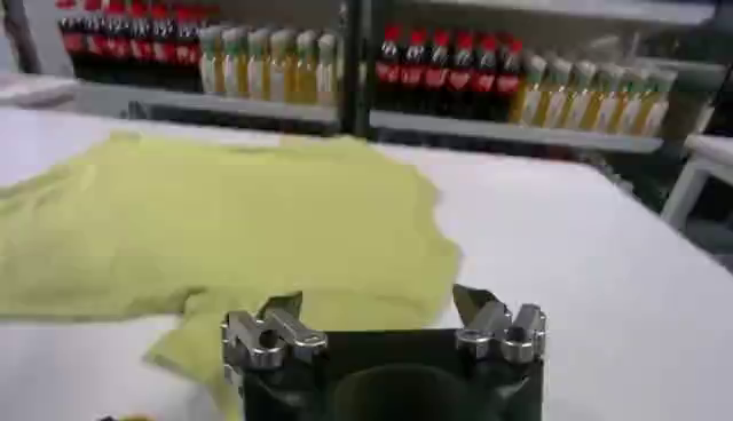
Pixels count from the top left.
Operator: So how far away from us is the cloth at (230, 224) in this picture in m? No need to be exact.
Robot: around 0.37 metres
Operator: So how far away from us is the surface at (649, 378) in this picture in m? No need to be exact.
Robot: around 0.25 metres
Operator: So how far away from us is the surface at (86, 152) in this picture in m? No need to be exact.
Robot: around 0.48 metres
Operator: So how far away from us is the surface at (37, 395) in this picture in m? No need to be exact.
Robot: around 0.21 metres
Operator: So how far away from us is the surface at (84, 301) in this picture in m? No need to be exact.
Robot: around 0.27 metres
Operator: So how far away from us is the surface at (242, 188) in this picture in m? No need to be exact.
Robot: around 0.44 metres
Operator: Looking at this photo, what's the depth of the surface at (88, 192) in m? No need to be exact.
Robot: around 0.40 metres
